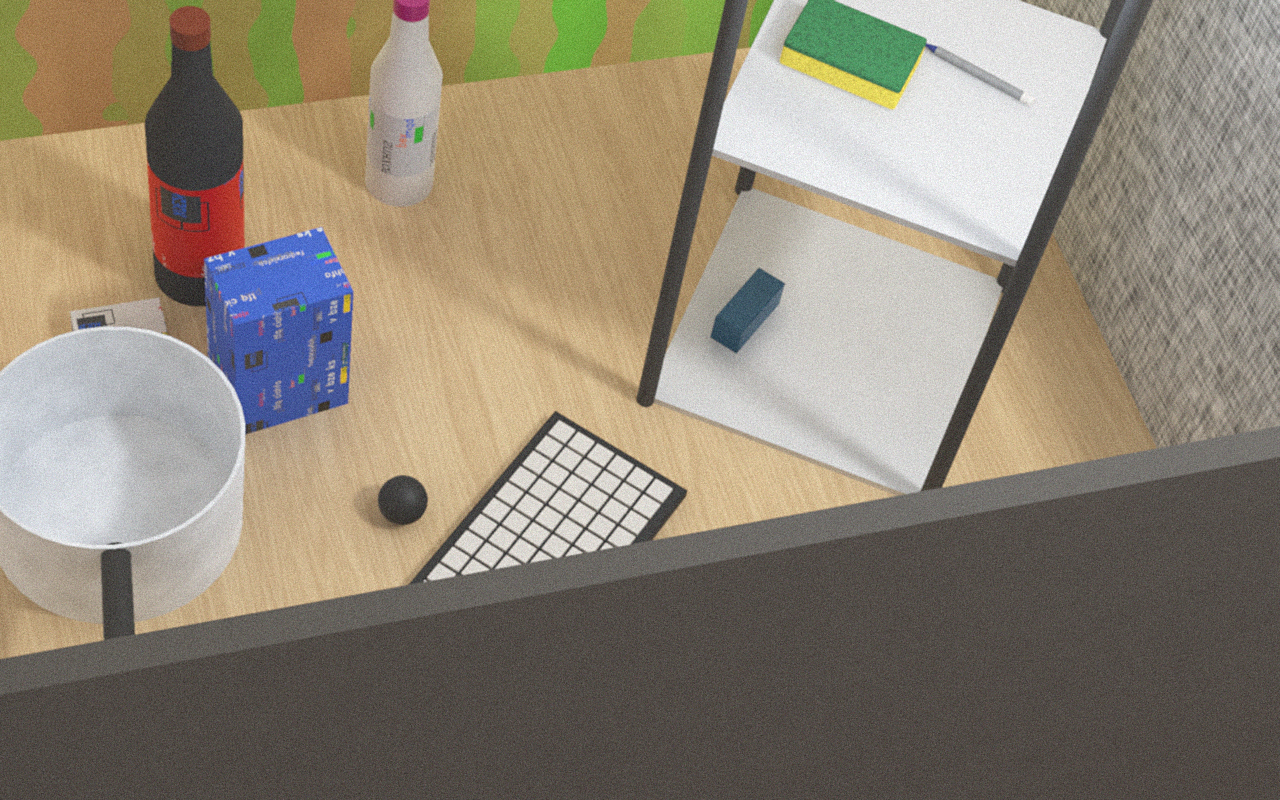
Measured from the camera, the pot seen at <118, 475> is 6 feet away.
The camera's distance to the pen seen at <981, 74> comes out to 6 feet.
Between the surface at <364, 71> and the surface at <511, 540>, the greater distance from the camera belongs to the surface at <364, 71>.
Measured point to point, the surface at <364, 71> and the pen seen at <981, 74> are 3 feet apart.
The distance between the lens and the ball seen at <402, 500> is 6 feet.
